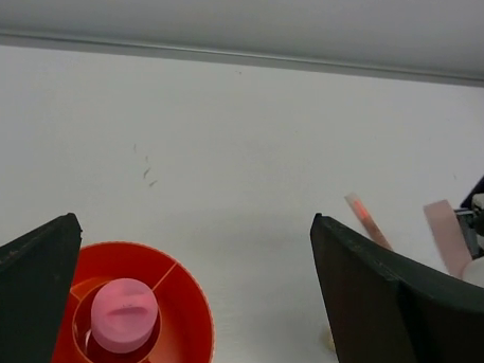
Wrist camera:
Are the gripper fingertips closer than 60 millimetres to the pink-capped tube at (124, 308)? Return a boolean. Answer: false
